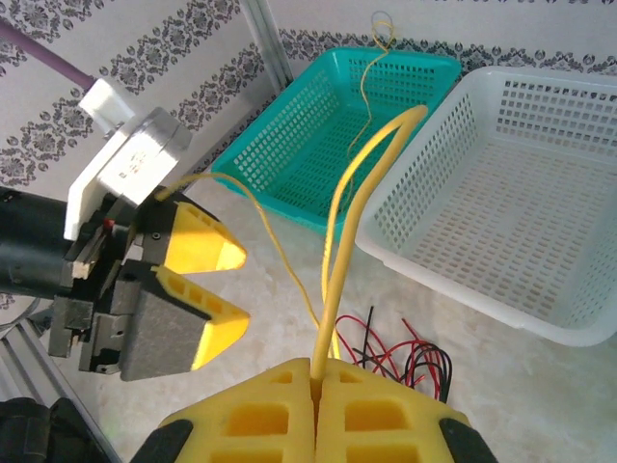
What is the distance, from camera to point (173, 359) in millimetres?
191

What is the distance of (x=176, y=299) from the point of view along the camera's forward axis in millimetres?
183

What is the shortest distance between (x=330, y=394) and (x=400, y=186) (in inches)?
17.10

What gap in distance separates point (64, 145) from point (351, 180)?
0.48 m

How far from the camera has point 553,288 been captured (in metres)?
0.43

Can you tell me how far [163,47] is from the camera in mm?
688

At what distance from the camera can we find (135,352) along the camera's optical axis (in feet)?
0.61

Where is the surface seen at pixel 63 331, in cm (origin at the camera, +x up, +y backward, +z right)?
(-4.7, -18.4, -12.1)

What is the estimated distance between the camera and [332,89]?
71.5cm

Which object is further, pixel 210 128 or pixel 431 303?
pixel 210 128

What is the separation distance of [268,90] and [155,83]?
0.939ft

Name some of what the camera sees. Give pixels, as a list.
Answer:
- yellow cable [354, 215]

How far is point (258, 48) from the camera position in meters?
0.84

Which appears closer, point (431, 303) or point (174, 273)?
point (174, 273)

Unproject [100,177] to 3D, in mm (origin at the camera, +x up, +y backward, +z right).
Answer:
(28, -182, -101)

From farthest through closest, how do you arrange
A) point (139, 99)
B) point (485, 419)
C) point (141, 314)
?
point (139, 99) > point (485, 419) > point (141, 314)

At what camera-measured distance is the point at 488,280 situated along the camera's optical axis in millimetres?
459

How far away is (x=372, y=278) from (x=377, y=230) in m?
0.08
